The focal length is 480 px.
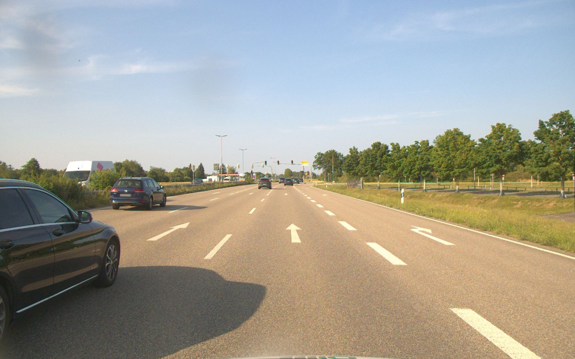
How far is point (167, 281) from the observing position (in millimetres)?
7077

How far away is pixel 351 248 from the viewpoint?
10.6 meters

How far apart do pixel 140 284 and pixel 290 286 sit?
7.00 feet

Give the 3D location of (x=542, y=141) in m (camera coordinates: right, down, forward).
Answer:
(24.62, -3.29, 47.56)

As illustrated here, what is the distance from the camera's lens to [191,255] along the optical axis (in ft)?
30.8

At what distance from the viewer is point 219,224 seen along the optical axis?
15.7 metres

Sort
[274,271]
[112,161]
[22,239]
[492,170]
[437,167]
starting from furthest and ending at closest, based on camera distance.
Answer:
1. [437,167]
2. [492,170]
3. [112,161]
4. [274,271]
5. [22,239]

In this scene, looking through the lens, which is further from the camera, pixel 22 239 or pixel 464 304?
pixel 464 304

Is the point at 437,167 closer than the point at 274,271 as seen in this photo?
No

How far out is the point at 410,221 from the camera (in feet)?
57.8

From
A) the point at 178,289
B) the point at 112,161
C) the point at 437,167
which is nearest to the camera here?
the point at 178,289

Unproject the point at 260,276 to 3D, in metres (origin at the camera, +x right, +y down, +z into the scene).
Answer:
(-0.50, 1.48, 7.54)

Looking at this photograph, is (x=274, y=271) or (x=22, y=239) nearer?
(x=22, y=239)

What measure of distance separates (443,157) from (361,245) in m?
55.4

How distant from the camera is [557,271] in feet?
27.0

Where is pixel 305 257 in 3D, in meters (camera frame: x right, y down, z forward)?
(0.25, 1.51, 9.43)

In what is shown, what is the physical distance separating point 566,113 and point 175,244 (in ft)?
153

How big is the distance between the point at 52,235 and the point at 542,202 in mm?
50556

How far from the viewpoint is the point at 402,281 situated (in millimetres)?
7232

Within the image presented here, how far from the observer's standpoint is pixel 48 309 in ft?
17.6

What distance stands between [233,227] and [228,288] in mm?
8126

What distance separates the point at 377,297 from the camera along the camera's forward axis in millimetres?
6240

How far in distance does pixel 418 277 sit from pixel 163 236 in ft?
23.4
